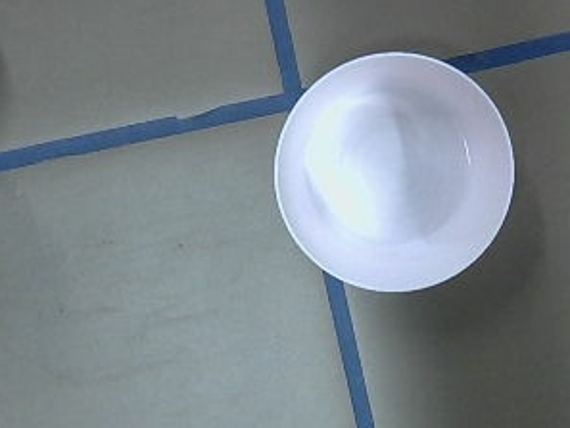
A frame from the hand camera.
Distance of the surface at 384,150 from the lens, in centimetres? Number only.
48.1
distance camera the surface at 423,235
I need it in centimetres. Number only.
48.5
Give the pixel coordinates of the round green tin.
not in this picture
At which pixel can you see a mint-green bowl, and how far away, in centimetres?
not in this picture
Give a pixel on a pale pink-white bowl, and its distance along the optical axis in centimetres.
394,169, 48.2 centimeters
